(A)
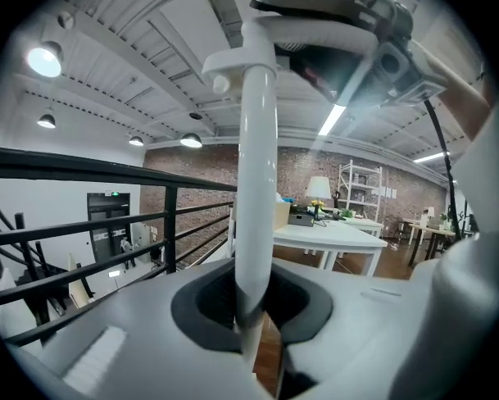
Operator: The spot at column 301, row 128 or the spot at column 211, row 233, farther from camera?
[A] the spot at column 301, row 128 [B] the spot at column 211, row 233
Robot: B
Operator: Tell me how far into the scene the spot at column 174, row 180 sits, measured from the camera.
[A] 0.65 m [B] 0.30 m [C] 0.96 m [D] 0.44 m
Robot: A
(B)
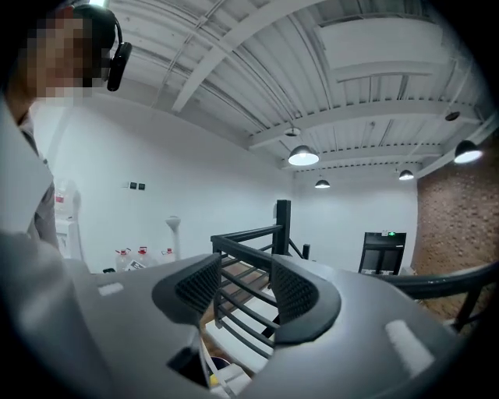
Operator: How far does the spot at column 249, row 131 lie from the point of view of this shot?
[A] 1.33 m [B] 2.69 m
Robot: B
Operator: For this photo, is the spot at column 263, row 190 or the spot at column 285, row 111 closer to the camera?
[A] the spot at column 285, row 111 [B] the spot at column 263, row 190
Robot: A
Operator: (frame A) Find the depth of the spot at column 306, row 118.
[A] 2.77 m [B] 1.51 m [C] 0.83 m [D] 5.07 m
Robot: A
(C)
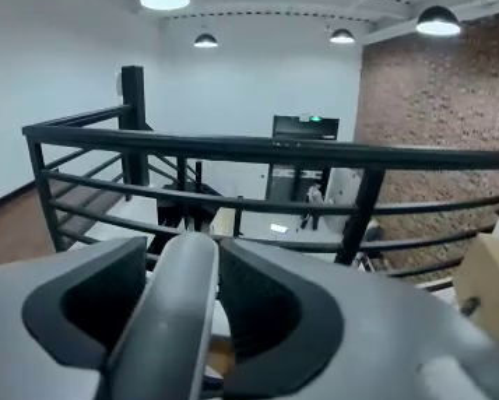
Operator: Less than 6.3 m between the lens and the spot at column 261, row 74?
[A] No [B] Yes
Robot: B
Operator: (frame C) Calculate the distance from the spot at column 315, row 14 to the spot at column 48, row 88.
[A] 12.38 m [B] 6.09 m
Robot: B
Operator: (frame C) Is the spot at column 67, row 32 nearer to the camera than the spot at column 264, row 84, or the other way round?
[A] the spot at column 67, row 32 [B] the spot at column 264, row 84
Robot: A
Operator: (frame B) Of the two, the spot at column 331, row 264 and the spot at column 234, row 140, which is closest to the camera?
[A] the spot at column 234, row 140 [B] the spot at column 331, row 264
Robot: A
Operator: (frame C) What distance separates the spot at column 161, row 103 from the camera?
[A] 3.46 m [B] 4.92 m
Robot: B
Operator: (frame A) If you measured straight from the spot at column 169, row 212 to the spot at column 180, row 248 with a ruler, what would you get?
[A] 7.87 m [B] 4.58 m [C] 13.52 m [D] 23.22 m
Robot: B
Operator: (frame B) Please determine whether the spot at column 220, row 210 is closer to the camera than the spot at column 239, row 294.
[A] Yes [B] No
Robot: B
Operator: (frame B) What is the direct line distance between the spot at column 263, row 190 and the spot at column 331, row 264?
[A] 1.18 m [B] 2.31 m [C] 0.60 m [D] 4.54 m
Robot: D
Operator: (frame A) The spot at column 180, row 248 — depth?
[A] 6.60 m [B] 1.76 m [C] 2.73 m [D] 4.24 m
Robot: D
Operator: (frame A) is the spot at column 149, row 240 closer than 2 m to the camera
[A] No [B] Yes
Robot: A
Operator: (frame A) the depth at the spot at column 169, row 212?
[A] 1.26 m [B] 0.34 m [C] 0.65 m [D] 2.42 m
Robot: C
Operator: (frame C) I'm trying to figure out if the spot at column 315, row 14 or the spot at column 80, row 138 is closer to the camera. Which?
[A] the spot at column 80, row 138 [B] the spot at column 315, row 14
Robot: A
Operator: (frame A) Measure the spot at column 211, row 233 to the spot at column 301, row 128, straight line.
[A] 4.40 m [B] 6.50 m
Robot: A
